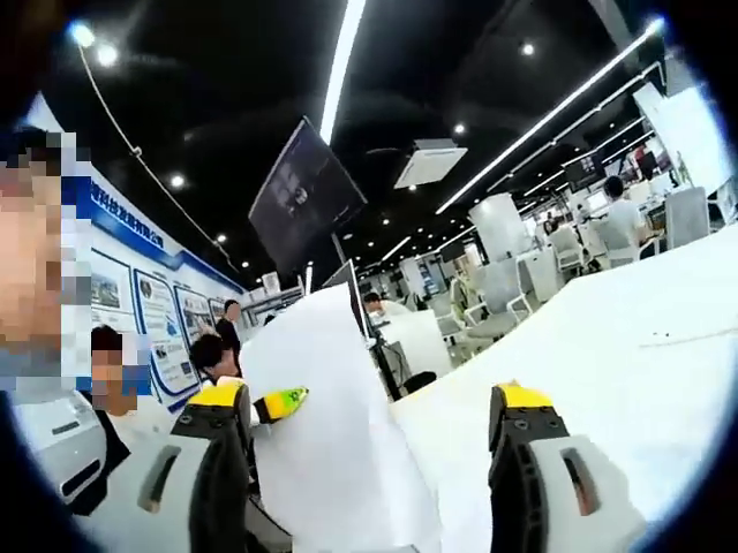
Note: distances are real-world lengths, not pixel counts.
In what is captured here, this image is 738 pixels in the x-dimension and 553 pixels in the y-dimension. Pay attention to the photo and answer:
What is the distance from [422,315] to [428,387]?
1596 millimetres

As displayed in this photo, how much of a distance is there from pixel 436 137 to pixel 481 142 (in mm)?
999

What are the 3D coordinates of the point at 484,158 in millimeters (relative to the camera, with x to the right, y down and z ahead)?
(2180, -2303, 3798)

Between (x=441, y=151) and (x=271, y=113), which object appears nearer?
(x=271, y=113)

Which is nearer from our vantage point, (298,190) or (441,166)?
(298,190)

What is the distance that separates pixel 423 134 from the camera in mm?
2834

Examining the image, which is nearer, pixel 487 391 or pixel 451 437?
pixel 451 437

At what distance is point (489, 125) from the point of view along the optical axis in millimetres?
2837

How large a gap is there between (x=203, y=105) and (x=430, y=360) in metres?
3.052

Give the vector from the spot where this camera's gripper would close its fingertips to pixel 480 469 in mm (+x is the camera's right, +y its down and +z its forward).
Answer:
(131, 187, 89)

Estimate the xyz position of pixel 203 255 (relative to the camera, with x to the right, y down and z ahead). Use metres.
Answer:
(-2.843, -0.435, 3.472)

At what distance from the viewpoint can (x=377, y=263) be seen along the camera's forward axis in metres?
4.939

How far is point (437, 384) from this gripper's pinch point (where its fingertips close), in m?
0.517

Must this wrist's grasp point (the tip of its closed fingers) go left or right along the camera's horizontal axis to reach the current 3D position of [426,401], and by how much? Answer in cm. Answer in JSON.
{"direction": "right", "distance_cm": 12.0}

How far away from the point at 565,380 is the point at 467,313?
2.047 meters

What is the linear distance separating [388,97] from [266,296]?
4055 mm

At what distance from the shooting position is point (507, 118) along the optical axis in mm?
2690

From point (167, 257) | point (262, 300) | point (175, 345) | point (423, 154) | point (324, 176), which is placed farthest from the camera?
point (262, 300)

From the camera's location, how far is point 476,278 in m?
2.646

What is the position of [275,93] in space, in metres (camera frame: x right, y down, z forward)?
(-0.834, -1.657, 1.565)

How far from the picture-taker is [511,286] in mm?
2111

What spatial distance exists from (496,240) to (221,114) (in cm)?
580.3

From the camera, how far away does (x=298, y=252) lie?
89.7cm

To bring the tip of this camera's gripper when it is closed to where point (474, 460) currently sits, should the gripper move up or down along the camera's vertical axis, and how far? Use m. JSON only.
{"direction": "down", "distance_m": 0.190}

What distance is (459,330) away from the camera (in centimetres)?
238.4

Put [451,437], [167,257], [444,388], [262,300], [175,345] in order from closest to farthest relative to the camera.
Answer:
[451,437]
[444,388]
[175,345]
[167,257]
[262,300]

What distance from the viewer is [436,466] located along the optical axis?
0.871 ft
